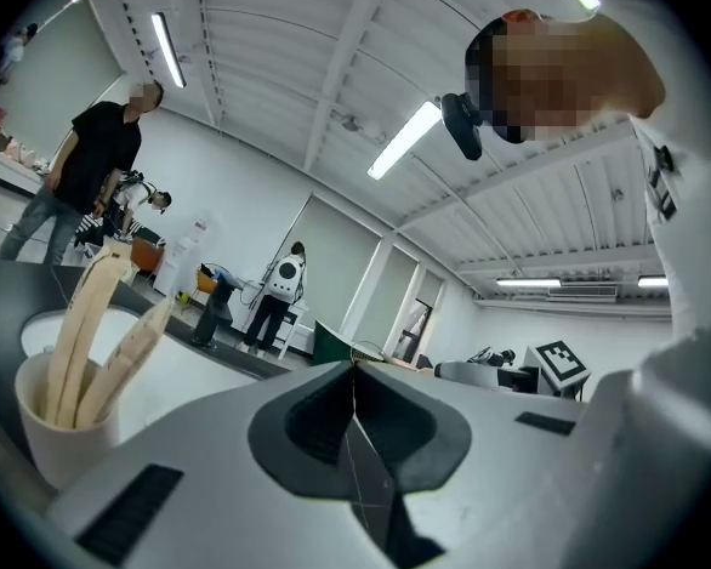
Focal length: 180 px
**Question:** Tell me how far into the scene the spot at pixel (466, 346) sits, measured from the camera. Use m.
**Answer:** 4.363 m.

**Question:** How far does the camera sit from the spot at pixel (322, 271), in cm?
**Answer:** 306.8 cm.

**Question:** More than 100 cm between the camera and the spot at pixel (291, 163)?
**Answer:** Yes.

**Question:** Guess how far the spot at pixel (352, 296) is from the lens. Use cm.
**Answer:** 329.3 cm.

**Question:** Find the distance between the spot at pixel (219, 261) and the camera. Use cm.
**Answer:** 236.1 cm.

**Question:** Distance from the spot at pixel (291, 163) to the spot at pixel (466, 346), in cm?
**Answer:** 567.7 cm.

